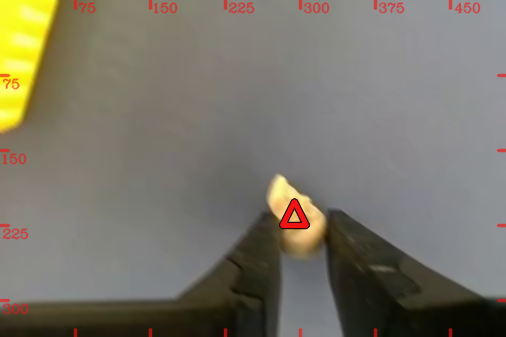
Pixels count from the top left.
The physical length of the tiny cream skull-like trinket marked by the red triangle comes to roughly 0.9 inches.
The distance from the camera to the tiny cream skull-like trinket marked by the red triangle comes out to 4.0 inches.
